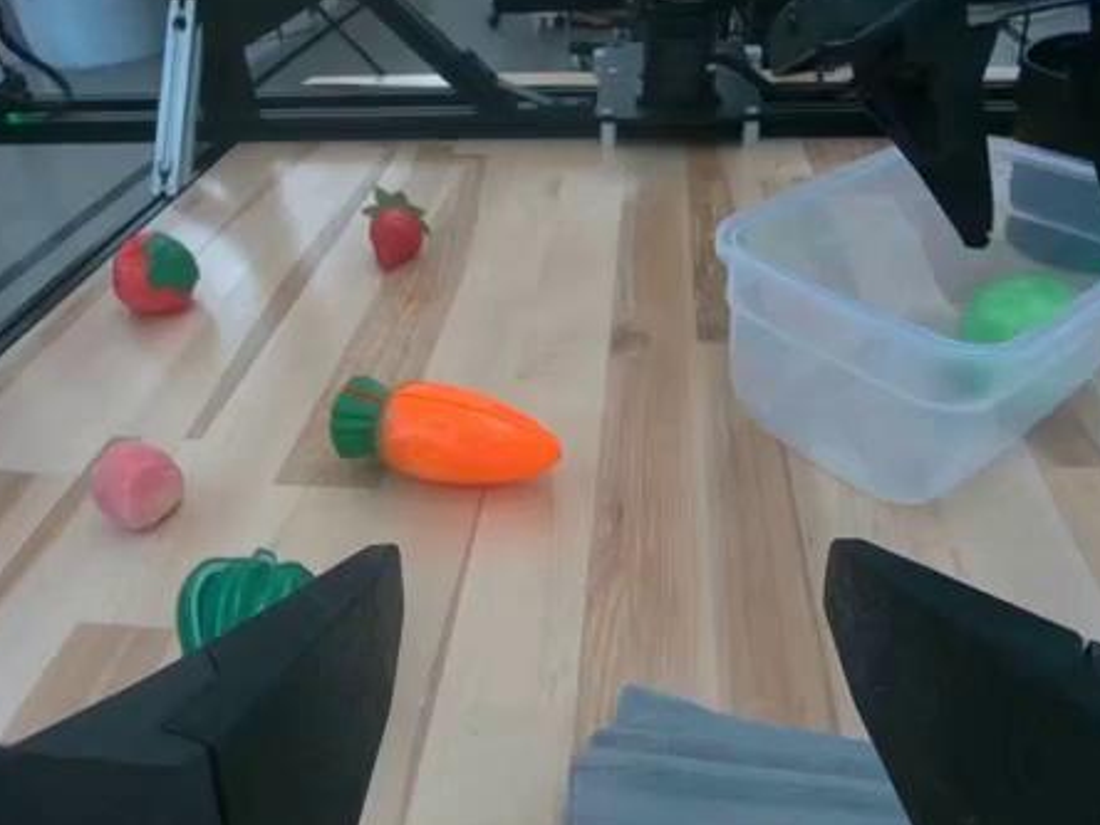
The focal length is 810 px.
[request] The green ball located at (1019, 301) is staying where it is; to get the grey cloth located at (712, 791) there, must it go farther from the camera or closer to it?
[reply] Farther.
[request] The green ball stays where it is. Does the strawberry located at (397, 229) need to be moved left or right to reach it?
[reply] Right.
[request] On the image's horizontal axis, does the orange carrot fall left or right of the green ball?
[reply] Left.
